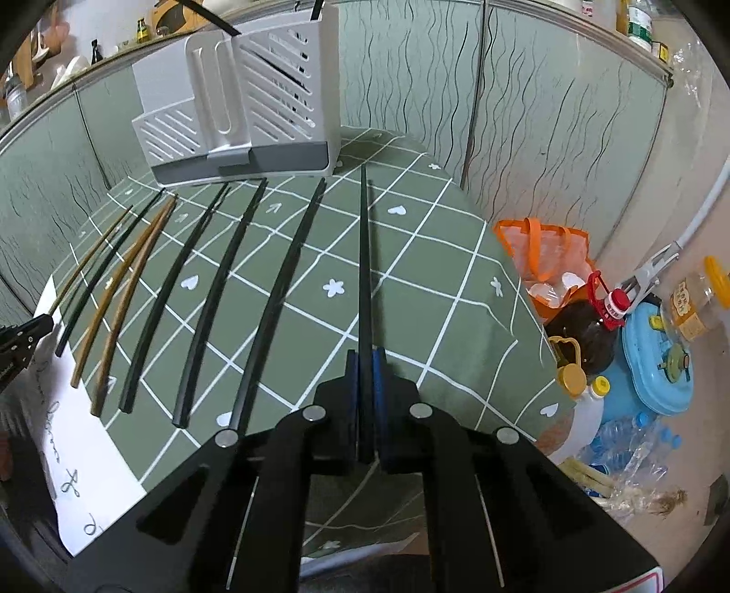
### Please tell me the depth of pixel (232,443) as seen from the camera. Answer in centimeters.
It's 6.4 centimeters away.

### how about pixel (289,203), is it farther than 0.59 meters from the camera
no

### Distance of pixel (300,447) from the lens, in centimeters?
Pixel (300,447) sits about 6.5 centimeters away.

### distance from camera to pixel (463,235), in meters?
Maybe 0.209 meters.

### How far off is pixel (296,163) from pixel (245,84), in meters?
Estimated: 0.101 meters.

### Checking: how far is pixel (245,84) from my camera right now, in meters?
Maybe 0.184 meters.

